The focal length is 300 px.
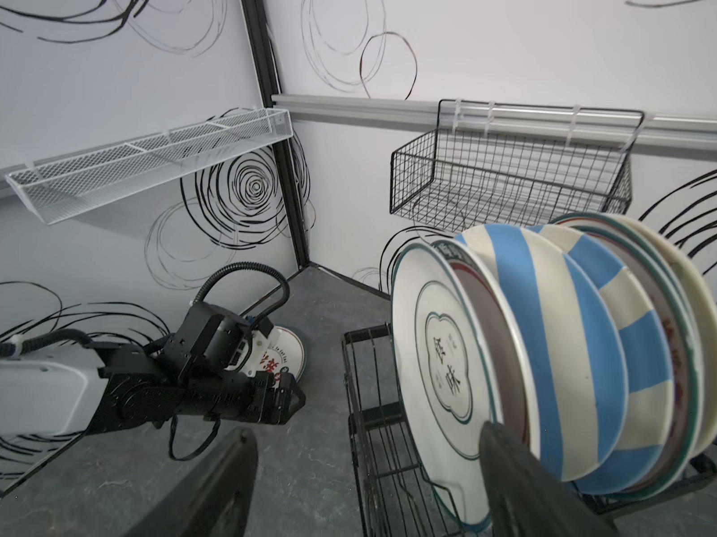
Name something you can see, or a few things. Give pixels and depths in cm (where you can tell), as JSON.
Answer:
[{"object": "long white mesh basket", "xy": [147, 157]}, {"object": "teal-and-red-rimmed plate", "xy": [287, 354], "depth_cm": 63.2}, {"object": "black grid basket", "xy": [510, 186], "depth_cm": 48.5}]

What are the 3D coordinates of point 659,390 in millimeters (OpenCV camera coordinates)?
(173, 66, 167)

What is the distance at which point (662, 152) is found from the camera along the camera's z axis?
0.38 meters

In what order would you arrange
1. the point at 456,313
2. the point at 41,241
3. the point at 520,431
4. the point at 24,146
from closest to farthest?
the point at 520,431
the point at 456,313
the point at 24,146
the point at 41,241

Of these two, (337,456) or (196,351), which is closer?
(196,351)

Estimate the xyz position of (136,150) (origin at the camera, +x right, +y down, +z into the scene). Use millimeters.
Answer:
(-374, -187, 520)

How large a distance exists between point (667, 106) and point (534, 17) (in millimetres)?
191

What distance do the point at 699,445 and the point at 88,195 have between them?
0.68 meters

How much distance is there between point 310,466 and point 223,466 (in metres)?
0.47

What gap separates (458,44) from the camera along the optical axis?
454 millimetres

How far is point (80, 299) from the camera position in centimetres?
54.5

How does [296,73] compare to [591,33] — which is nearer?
[591,33]

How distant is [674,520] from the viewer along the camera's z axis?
0.39 meters

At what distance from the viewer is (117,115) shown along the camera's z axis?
0.51 meters

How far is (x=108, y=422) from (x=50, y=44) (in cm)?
49.0

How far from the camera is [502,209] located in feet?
1.72

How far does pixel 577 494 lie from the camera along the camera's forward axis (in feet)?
0.65

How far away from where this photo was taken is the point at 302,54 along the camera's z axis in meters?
0.64
